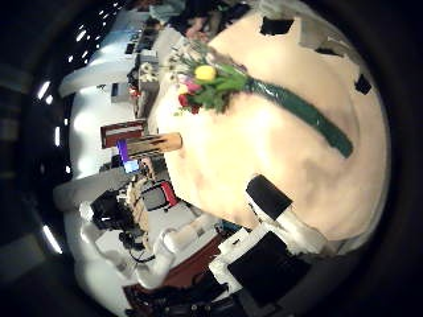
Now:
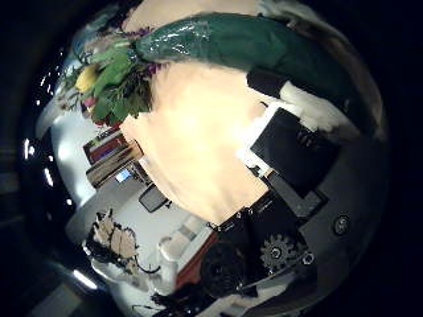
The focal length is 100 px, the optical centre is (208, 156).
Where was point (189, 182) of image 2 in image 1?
[229, 171]
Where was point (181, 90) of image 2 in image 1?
[255, 110]
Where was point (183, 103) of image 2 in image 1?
[253, 116]
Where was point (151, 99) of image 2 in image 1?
[226, 106]
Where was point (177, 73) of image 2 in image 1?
[255, 100]
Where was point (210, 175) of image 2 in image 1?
[254, 161]
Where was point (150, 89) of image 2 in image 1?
[229, 100]
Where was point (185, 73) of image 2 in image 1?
[260, 102]
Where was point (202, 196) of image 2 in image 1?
[236, 183]
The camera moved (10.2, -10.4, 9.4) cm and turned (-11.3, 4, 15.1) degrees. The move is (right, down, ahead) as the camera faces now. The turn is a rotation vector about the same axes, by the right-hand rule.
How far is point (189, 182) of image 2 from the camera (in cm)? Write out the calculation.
Same point in image 1: (229, 171)
Lens distortion: small
Without the rotation = (229, 171) rotated by (11.3, -4, -15.1) degrees = (222, 146)
Disparity in y = 146 - 182 = -36 px
Pixels from centre = 146 - 156 = -10 px
Depth = (focal length · move down - pixels from centre · move ahead) / disparity = (100 · (-10.4) - (-10) · 9.4) / (-36) = (-1040 - (-94)) / (-36) = -946 / (-36) = 26.3 cm
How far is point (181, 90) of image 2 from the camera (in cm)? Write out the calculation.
Same point in image 1: (255, 110)
Lens distortion: too large to triangulate
Depth by eye ≈ 11.6 cm
